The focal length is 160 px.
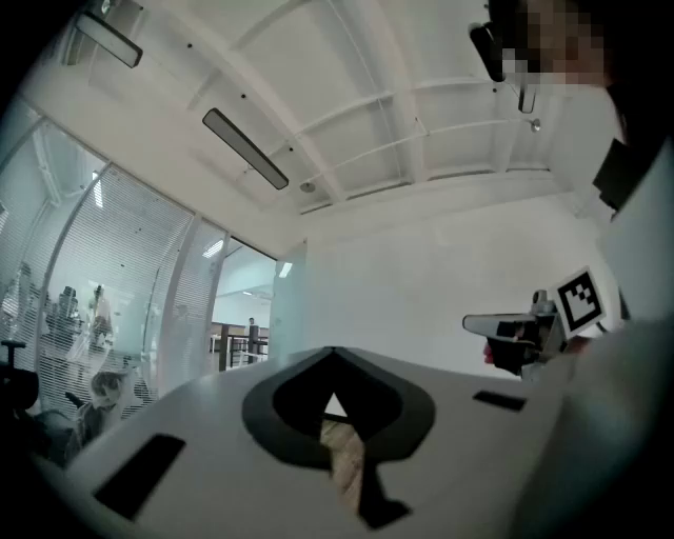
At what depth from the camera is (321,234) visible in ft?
9.182

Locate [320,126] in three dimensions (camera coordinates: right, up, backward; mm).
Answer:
(-207, 1961, -1726)

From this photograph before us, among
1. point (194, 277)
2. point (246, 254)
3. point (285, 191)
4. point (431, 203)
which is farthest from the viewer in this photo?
point (246, 254)

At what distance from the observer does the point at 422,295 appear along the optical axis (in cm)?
169.1

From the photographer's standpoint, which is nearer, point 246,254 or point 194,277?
point 194,277

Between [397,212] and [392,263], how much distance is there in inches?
34.57

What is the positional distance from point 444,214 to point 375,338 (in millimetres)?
1900

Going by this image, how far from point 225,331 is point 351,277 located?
3.644m

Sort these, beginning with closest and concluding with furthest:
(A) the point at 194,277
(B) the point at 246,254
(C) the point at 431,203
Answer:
(A) the point at 194,277 < (C) the point at 431,203 < (B) the point at 246,254

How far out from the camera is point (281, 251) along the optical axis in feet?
8.693

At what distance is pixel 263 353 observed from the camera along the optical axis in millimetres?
2842

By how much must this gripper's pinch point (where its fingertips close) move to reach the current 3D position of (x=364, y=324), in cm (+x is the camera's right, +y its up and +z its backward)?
(35.2, -62.7, -177.2)

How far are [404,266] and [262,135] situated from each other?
8.954ft

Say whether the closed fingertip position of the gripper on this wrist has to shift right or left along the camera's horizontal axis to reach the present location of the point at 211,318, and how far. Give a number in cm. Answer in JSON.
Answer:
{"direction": "left", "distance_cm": 136.3}

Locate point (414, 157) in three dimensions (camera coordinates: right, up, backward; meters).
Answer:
(1.117, 1.605, -1.840)

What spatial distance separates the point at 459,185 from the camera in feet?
6.303

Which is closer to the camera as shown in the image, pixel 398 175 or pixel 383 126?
pixel 383 126

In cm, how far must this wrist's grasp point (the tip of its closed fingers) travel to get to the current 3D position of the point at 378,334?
187.4

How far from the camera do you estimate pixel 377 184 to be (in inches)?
103.45

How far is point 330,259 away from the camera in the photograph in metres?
2.442

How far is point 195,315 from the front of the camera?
1275 mm

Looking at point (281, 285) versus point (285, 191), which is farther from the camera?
point (285, 191)

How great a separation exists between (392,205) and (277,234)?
1.966 metres

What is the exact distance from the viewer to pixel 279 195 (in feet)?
9.203

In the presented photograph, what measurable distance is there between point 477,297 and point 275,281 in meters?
2.699

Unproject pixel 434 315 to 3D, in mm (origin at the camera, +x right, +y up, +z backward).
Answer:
(1098, -507, -1565)

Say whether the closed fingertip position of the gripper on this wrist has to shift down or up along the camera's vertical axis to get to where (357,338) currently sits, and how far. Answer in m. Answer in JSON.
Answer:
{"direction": "down", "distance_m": 0.798}
